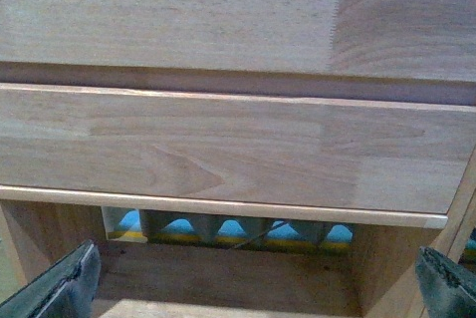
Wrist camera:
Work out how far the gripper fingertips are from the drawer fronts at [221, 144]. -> 13.1 in
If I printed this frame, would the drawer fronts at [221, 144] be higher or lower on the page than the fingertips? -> higher
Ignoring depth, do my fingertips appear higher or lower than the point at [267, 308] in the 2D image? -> higher
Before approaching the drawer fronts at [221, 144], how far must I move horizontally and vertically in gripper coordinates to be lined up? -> 0.3 in left, then 4.6 in down
